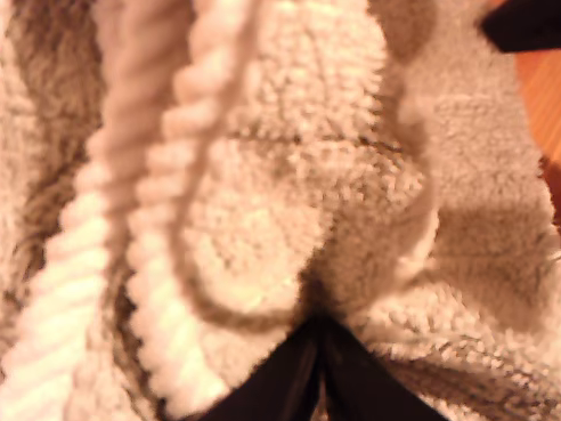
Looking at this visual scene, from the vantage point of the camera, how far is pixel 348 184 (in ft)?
0.356

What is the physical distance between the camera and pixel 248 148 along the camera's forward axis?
0.103m

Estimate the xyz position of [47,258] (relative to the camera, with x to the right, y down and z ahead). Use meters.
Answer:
(-0.046, 0.009, 0.104)

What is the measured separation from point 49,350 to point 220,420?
0.129 ft

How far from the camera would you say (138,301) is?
10.2 centimetres

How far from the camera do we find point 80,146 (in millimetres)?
110

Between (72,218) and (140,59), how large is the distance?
0.034m

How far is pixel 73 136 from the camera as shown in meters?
0.110

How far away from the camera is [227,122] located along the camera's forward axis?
10.2 cm

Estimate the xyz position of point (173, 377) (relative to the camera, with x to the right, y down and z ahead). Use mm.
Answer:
(-21, 33, 103)

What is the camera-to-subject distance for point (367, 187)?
109 mm

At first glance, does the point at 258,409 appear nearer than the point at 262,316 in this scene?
Yes

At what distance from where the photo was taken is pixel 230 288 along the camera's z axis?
0.347ft

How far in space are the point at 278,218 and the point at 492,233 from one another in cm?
4.9

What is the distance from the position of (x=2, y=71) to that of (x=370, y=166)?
0.248 feet

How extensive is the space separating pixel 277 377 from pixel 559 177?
0.613 ft

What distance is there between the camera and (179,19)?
0.102m

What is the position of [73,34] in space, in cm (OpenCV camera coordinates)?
(-4.2, -3.6, 10.9)

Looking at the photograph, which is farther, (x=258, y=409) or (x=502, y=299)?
(x=502, y=299)

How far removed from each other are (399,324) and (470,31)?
0.071 meters
